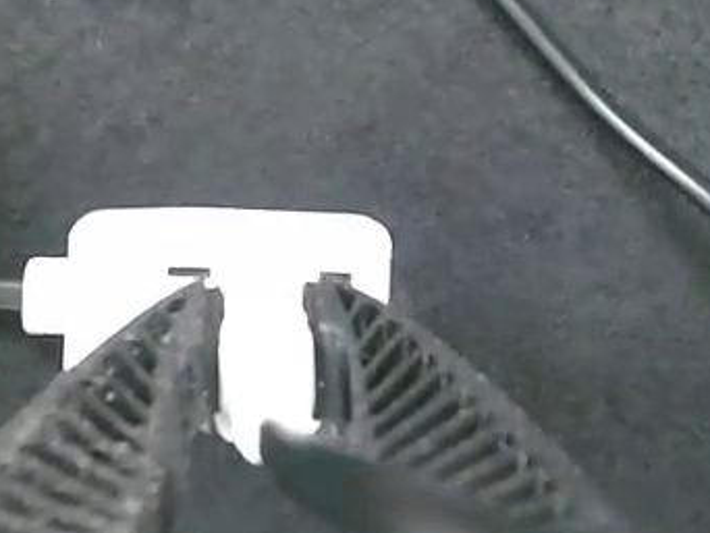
The scene depth at pixel x=308, y=110 is 15.7 cm.
Relative to the camera, the slotted socket @ x=229, y=243 sits at a depth of 14.5 cm.
The estimated depth of pixel x=206, y=198 from the camera is 15.7 cm.
Pixel x=102, y=386 has a depth from the camera of 10.5 cm.
The z-distance from the camera to pixel x=407, y=34 is 15.7 cm.
Pixel x=102, y=386 lies at a distance from the slotted socket @ x=229, y=243 of about 4.4 cm.
Pixel x=210, y=94 sits 15.5 cm from the camera.
